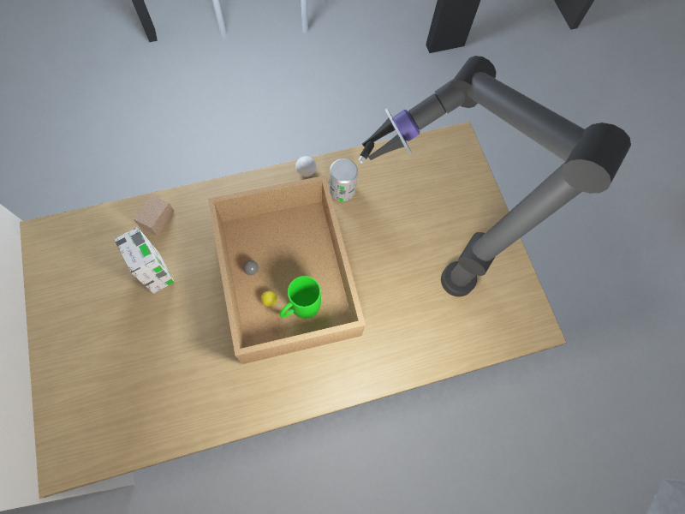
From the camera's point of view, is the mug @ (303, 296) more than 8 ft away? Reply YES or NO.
NO

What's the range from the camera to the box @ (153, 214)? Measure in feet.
4.3 ft

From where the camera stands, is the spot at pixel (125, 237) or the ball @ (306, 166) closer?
the spot at pixel (125, 237)

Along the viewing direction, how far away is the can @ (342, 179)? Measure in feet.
4.3 ft

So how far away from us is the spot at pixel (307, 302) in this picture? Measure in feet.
4.2 ft

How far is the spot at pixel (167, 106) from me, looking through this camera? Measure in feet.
7.2 ft

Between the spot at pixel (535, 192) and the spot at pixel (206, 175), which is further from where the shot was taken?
the spot at pixel (206, 175)

